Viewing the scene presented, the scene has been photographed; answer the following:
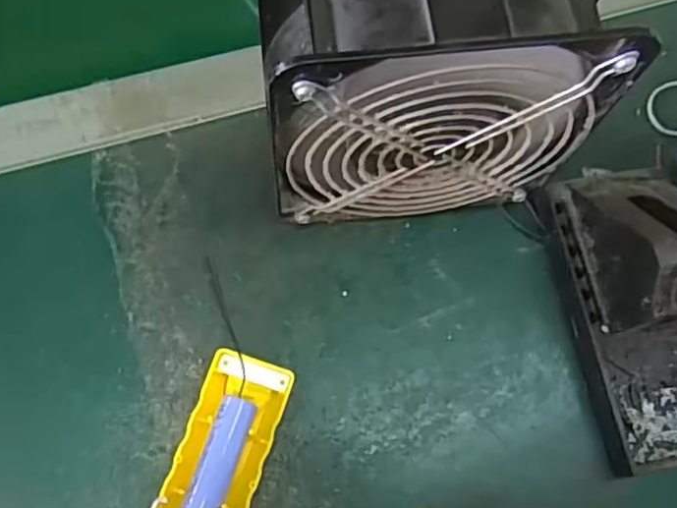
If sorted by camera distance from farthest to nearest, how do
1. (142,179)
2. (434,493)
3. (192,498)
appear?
(142,179)
(434,493)
(192,498)

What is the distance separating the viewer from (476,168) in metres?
0.317

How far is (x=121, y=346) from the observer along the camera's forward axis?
333mm

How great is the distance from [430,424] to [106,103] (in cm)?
26.3

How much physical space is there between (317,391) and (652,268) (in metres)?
0.173

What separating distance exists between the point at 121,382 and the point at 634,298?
262 mm

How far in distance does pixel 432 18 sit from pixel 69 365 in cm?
24.6

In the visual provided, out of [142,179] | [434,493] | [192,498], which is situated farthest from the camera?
[142,179]

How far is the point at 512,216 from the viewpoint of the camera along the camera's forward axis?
37.7cm

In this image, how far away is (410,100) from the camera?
0.250 metres

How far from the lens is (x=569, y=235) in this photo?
1.176 feet

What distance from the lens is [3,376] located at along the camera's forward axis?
0.325 metres

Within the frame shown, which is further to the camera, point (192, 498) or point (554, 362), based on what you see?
point (554, 362)

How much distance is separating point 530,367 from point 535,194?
100 mm

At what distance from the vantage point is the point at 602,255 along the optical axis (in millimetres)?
337

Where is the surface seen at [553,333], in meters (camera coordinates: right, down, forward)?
(0.119, 0.045, 0.357)

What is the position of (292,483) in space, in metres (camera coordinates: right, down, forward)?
(-0.024, 0.117, 0.317)

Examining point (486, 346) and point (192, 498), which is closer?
point (192, 498)

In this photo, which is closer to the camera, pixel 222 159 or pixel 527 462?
pixel 527 462

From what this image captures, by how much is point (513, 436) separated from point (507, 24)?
20.9 cm

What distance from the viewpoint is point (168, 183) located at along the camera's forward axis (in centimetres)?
36.6

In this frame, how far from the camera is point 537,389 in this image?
34.6cm

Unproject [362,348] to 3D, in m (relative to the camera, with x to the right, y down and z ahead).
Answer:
(0.012, 0.051, 0.343)
